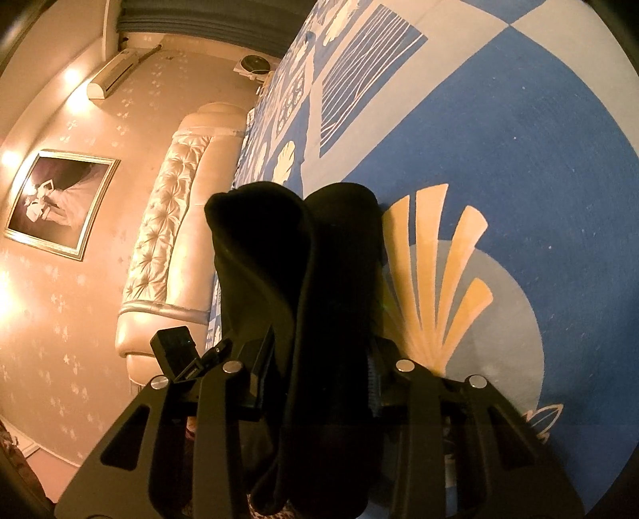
How far does the camera sit from the point at (147, 345) (millimetres)? Just the number.
1008
The point at (471, 253) is how far from the camera (millimetres)? Just the number.
77
What depth would a depth sensor at the camera report for the point at (387, 352) (millimetres)? Just the number.
86
What depth does the camera see the point at (171, 262) at (millimetres)? Just the number.
1187
So is the point at (206, 261) further from the camera than 2000 millimetres, would you say?
No
the point at (330, 144) vs the point at (430, 368), which is further away
point at (330, 144)
How far from the point at (206, 261) is the point at (330, 144) (millimetres)? Just the number.
1209
